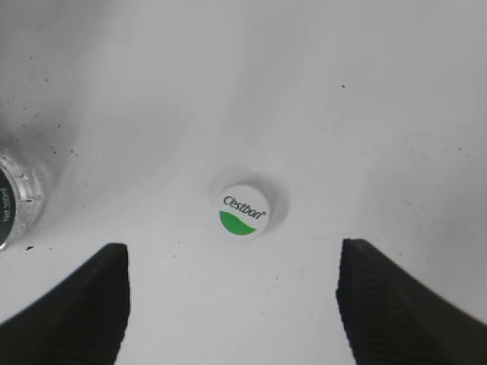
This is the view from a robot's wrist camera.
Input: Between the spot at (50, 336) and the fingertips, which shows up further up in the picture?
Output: The fingertips are further up in the picture.
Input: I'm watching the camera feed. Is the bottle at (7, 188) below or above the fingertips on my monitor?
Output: The bottle at (7, 188) appears above the fingertips in the picture.
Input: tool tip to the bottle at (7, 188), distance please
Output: The bottle at (7, 188) is 0.144 m away.
